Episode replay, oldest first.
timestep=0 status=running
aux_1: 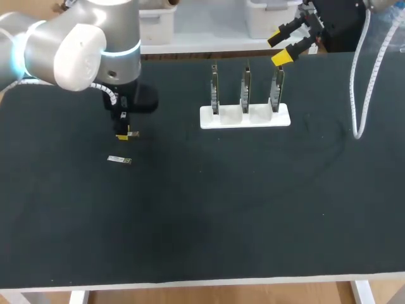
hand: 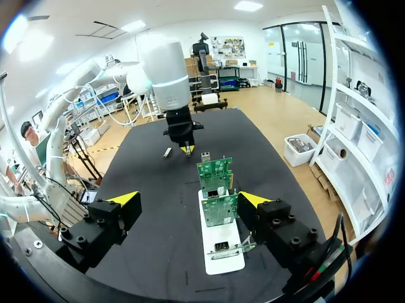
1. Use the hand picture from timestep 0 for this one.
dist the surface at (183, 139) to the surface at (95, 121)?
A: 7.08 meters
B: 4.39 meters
B: 4.39 meters
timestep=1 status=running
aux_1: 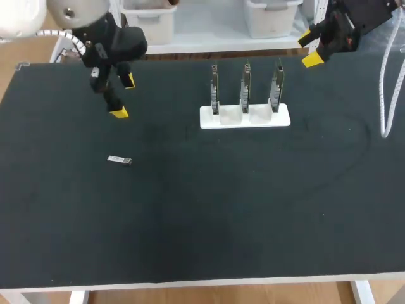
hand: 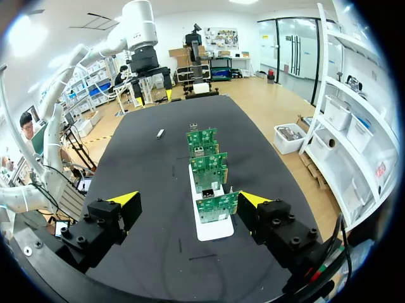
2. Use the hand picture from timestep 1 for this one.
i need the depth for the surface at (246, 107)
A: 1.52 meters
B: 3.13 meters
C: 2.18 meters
C: 2.18 meters
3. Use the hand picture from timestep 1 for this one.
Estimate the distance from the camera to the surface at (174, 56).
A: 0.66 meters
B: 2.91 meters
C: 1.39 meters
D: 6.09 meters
B: 2.91 meters
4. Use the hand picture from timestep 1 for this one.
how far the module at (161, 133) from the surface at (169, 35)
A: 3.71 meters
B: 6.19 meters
A: 3.71 meters
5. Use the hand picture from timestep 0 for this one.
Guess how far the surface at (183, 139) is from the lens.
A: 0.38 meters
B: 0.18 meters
A: 0.38 meters
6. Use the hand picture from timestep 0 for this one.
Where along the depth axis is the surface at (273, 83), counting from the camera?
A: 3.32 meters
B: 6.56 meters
A: 3.32 meters
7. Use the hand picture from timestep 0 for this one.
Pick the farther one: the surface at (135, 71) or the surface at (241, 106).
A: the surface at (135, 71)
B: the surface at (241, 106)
B: the surface at (241, 106)
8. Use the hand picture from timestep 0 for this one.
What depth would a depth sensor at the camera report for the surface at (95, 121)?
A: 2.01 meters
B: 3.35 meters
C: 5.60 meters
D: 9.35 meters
B: 3.35 meters
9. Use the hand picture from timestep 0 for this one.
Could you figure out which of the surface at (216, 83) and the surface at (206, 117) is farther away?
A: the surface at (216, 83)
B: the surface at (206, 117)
A: the surface at (216, 83)
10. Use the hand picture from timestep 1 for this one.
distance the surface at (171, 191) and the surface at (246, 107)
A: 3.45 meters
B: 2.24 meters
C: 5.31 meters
B: 2.24 meters
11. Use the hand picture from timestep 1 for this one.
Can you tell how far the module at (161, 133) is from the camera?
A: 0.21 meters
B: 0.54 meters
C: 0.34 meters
B: 0.54 meters
